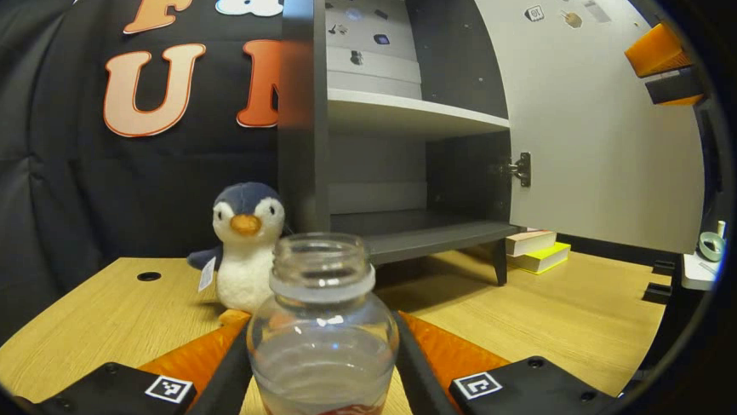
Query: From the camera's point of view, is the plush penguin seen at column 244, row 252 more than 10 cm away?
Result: yes
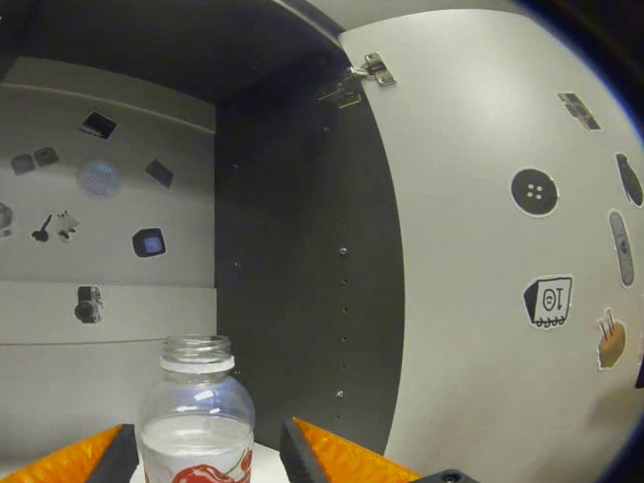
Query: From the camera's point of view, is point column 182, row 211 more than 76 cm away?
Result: no
